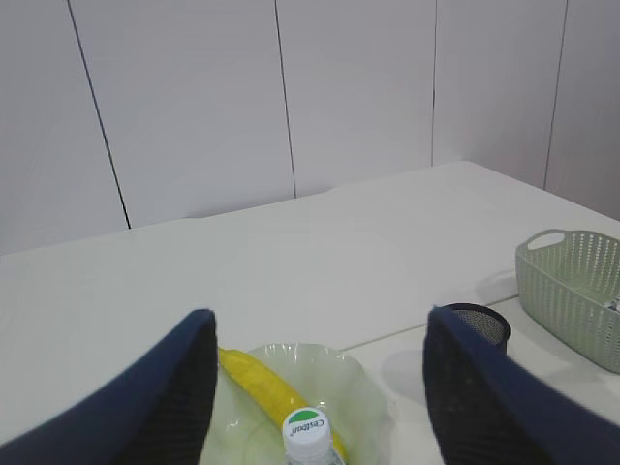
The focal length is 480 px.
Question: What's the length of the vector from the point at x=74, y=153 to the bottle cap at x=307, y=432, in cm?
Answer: ~86.4 cm

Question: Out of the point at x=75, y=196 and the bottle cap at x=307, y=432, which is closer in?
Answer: the bottle cap at x=307, y=432

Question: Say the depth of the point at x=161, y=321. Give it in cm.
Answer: ~74.4 cm

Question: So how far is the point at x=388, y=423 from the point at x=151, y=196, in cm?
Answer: ~74.4 cm

